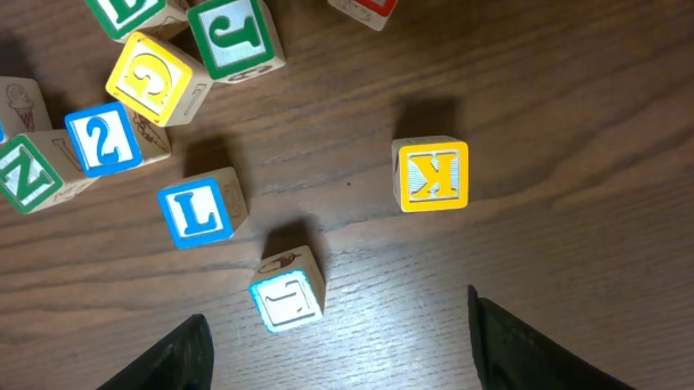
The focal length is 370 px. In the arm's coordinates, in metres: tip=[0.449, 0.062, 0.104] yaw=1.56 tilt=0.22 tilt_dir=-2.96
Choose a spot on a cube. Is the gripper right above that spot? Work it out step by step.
Cube: pixel (8, 113)
Spot straight below the gripper: (339, 225)
Offset right in the picture ≈ -0.155 m
Offset up in the picture ≈ 0.058 m
Picture right, in the arm's axes = (cos(yaw), sin(yaw)) = (cos(1.56), sin(1.56)) = (0.011, 1.000)
Picture up, in the arm's axes = (-sin(yaw), cos(yaw)) = (-1.000, 0.011)
Move = offset right * picture right + offset up * picture up = -0.155 * (0.011, 1.000) + 0.058 * (-1.000, 0.011) = (-0.060, -0.154) m
Target = tip + move = (0.449, 0.062) + (-0.060, -0.154) = (0.389, -0.092) m
Length of the move = sqrt((-0.060)^2 + (-0.154)^2) = 0.165 m
Lined up (within 0.02 m)? 0.165 >= 0.02, so no
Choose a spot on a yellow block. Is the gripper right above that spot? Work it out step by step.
Yellow block: pixel (149, 78)
Spot straight below the gripper: (339, 225)
Offset right in the picture ≈ -0.082 m
Offset up in the picture ≈ 0.073 m
Picture right, in the arm's axes = (cos(yaw), sin(yaw)) = (cos(1.56), sin(1.56)) = (0.011, 1.000)
Picture up, in the arm's axes = (-sin(yaw), cos(yaw)) = (-1.000, 0.011)
Move = offset right * picture right + offset up * picture up = -0.082 * (0.011, 1.000) + 0.073 * (-1.000, 0.011) = (-0.074, -0.081) m
Target = tip + move = (0.449, 0.062) + (-0.074, -0.081) = (0.375, -0.019) m
Length of the move = sqrt((-0.074)^2 + (-0.081)^2) = 0.110 m
Lined up (within 0.02 m)? 0.110 >= 0.02, so no
